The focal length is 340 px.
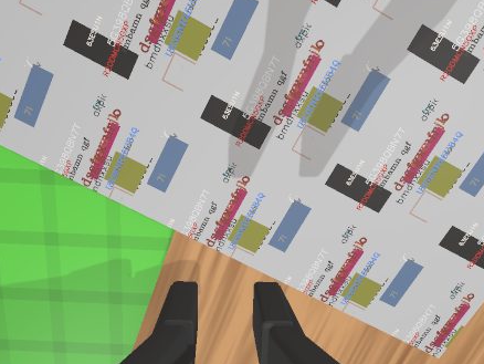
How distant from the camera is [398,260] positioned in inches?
7.24

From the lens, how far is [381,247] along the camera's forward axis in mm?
182

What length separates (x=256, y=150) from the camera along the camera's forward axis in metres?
0.167

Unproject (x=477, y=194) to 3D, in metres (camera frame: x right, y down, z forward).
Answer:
(0.116, 0.007, 0.181)

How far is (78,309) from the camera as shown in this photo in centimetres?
17.5

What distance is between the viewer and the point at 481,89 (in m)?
0.172

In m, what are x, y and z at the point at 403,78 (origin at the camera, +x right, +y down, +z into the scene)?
(0.073, -0.046, 0.168)

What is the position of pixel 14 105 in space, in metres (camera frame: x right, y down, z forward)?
(-0.107, -0.036, 0.153)

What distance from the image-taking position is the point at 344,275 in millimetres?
183

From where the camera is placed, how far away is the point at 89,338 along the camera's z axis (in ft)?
0.588

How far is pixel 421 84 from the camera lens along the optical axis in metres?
0.169

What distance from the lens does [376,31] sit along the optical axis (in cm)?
16.3

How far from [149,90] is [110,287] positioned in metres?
0.105
